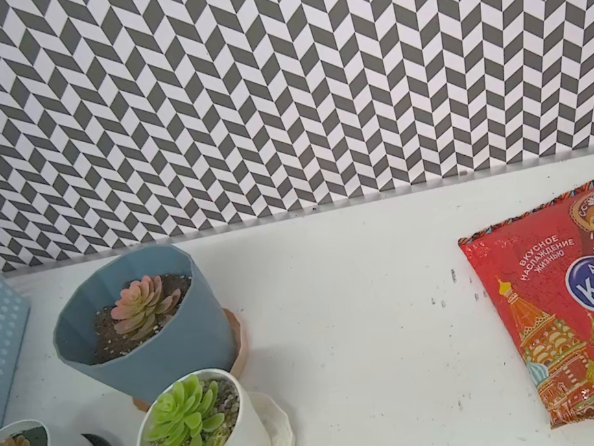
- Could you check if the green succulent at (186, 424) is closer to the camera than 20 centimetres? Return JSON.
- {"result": false}
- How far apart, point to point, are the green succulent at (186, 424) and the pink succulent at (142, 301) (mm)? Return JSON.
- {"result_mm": 133}
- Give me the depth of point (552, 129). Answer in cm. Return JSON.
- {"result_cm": 56.7}
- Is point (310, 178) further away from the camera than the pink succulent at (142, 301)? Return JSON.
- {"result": true}
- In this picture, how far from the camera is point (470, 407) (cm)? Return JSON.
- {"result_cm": 38.8}
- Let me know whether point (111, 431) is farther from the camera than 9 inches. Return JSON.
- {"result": true}
